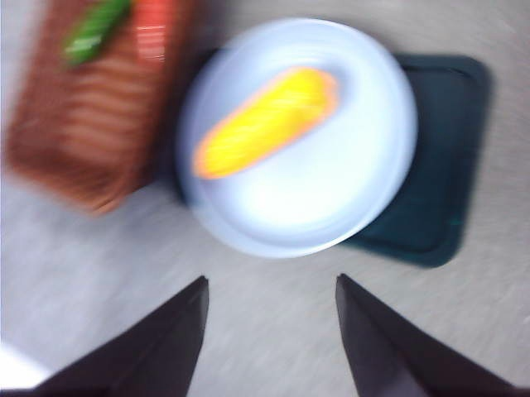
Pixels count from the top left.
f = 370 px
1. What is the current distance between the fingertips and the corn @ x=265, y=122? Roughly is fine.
Approximately 20 centimetres.
